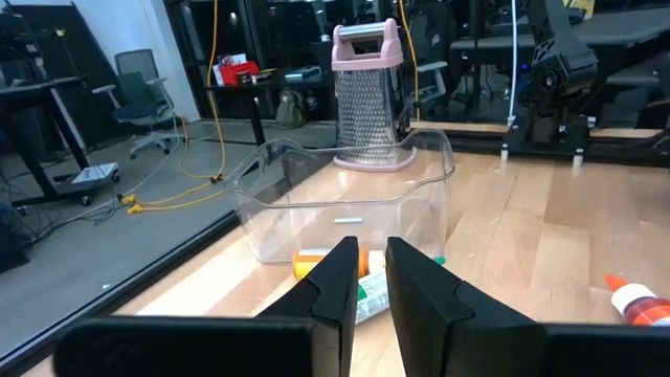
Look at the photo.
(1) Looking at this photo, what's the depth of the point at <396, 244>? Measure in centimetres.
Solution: 9.8 centimetres
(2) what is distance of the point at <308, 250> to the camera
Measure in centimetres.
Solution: 36.8 centimetres
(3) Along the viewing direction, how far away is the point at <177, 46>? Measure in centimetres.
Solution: 424.8 centimetres
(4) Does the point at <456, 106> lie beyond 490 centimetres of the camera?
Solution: no
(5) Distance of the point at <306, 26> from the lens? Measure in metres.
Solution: 3.649 metres
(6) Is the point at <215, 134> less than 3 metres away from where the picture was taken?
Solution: no
